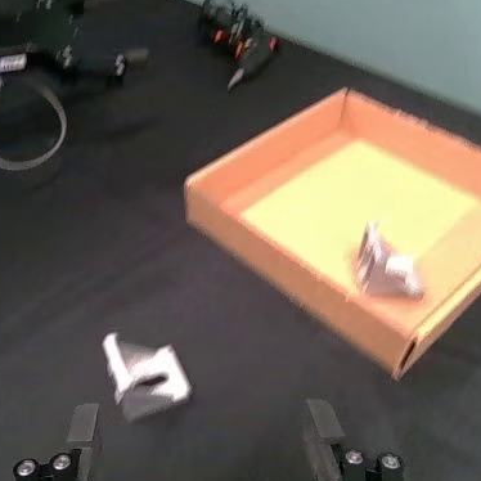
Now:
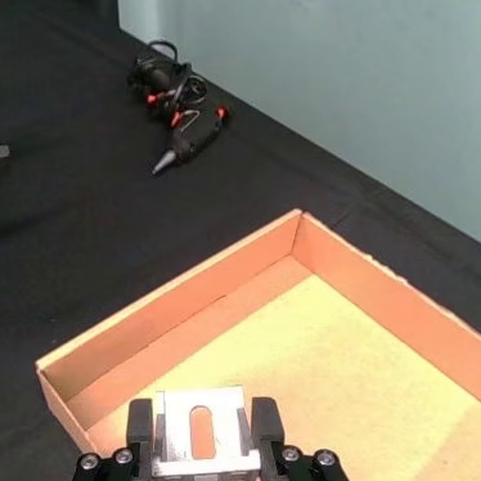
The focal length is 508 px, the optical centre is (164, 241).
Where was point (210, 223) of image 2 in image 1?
[276, 116]
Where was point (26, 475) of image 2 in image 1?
[185, 253]
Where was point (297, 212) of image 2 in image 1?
[344, 90]
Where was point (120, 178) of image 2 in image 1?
[203, 93]
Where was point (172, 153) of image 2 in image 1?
[242, 70]
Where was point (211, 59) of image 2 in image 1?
hidden
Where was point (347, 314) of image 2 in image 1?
[384, 160]
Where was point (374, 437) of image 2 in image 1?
[409, 222]
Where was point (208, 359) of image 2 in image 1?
[290, 189]
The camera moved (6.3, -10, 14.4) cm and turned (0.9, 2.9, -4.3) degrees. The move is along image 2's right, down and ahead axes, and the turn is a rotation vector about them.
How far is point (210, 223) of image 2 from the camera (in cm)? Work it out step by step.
Match in image 1: (276, 116)
Lens distortion: small
With the camera's turn undone = (276, 116) rotated by (-0.9, -2.9, 4.3) degrees = (258, 133)
Shift in y = 133 - 223 = -90 px
Pixels from centre = 133 - 241 = -108 px
Depth = (focal length * move down - pixels from centre * move ahead) / shift = (508 * (-10) - (-108) * 14.4) / (-90) = (-5080 - (-1555.2)) / (-90) = -3524.8 / (-90) = 39.2 cm
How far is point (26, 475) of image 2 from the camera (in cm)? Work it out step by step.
Match in image 1: (185, 253)
Lens distortion: small
With the camera's turn undone = (185, 253) rotated by (-0.9, -2.9, 4.3) degrees = (158, 262)
Shift in y = 262 - 475 = -213 px
Pixels from centre = 262 - 241 = 21 px
Depth = (focal length * move down - pixels from centre * move ahead) / shift = (508 * (-10) - 21 * 14.4) / (-213) = (-5080 - 302.4) / (-213) = -5382.4 / (-213) = 25.3 cm
